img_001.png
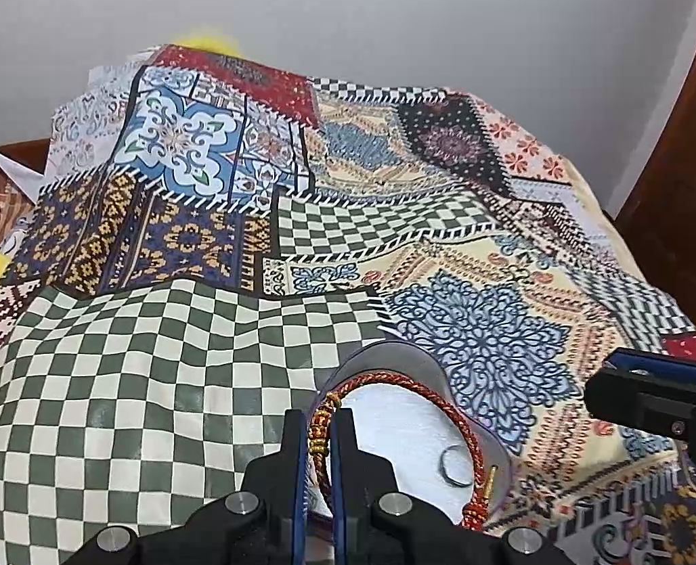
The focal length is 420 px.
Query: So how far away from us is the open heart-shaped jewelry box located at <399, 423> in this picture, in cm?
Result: From the lens, the open heart-shaped jewelry box located at <399, 423> is about 18.7 centimetres away.
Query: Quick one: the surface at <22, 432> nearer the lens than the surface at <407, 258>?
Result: yes
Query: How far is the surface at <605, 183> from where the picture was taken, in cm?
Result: The camera depth at the surface at <605, 183> is 187.1 centimetres.
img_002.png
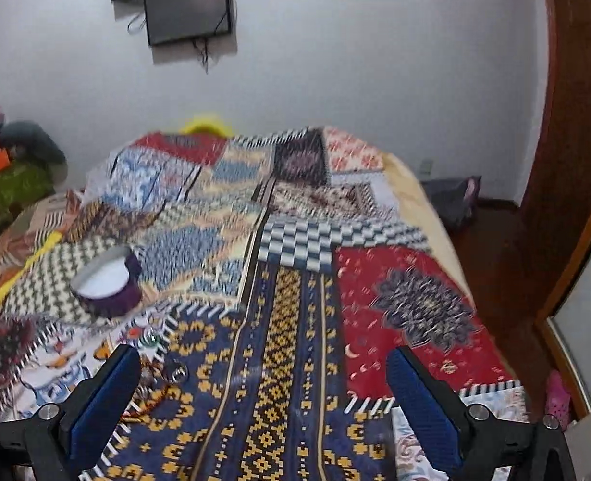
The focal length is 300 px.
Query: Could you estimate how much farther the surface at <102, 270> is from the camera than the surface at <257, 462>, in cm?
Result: The additional distance from the camera to the surface at <102, 270>, beyond the surface at <257, 462>, is 19.7 centimetres.
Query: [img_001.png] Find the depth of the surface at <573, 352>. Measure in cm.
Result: The surface at <573, 352> lies at roughly 24.3 centimetres from the camera.
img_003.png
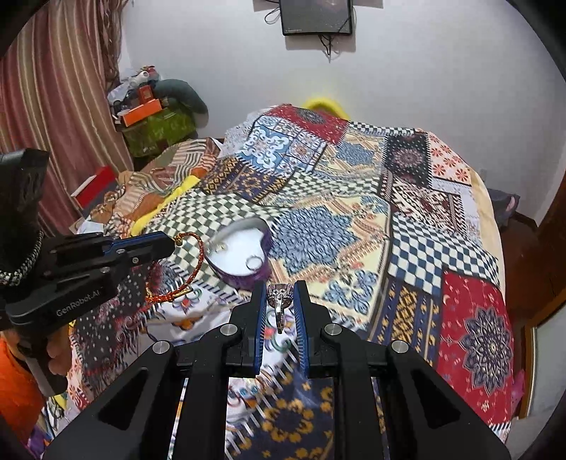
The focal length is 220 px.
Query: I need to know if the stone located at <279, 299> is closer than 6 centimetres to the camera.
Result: no
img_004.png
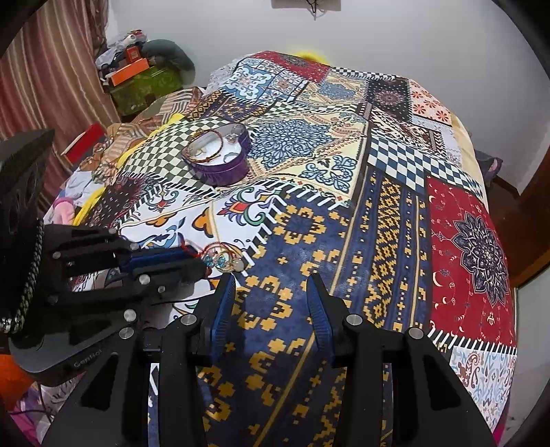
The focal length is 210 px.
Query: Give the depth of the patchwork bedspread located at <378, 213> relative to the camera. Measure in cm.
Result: The distance from the camera to the patchwork bedspread located at <378, 213> comes out to 18.3 centimetres.
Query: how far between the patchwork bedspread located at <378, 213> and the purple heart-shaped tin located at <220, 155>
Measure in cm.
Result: A string stretched from the patchwork bedspread located at <378, 213> to the purple heart-shaped tin located at <220, 155> would measure 20.9 centimetres.
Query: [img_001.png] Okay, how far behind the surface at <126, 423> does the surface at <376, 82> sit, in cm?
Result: With the surface at <126, 423> set to zero depth, the surface at <376, 82> sits at 113.1 centimetres.
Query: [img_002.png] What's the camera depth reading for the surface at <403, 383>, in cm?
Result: The surface at <403, 383> sits 9.4 centimetres from the camera.
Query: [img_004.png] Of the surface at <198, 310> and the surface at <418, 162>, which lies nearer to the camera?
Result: The surface at <198, 310> and the surface at <418, 162> differ in depth, and the closer of them is the surface at <198, 310>.
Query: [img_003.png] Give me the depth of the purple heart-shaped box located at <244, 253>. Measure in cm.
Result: The distance from the camera to the purple heart-shaped box located at <244, 253> is 29.3 centimetres.
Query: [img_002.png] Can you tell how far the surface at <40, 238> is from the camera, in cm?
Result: Looking through the camera, the surface at <40, 238> is about 75.5 centimetres away.
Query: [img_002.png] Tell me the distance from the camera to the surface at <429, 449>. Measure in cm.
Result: The distance from the camera to the surface at <429, 449> is 6.8 centimetres.
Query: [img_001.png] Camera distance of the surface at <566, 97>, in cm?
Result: The surface at <566, 97> is at a depth of 146.3 centimetres.
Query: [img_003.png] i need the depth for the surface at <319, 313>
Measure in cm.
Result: The z-distance from the camera to the surface at <319, 313> is 8.8 centimetres.
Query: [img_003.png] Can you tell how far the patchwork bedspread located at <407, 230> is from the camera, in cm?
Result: The camera depth at the patchwork bedspread located at <407, 230> is 28.7 centimetres.
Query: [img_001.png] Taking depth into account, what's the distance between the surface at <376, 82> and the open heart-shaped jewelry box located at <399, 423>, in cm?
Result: The straight-line distance between the surface at <376, 82> and the open heart-shaped jewelry box located at <399, 423> is 133.5 centimetres.
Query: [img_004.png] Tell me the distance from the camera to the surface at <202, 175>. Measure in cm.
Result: The distance from the camera to the surface at <202, 175> is 26.3 centimetres.
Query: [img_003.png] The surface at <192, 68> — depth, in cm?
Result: Along the camera's viewing axis, the surface at <192, 68> is 121.1 centimetres out.
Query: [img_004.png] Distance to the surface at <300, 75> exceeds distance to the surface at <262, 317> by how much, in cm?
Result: The surface at <300, 75> sits deeper in the scene than the surface at <262, 317>, by 39.9 centimetres.
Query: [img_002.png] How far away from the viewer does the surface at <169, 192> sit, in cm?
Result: The depth of the surface at <169, 192> is 59.4 centimetres.
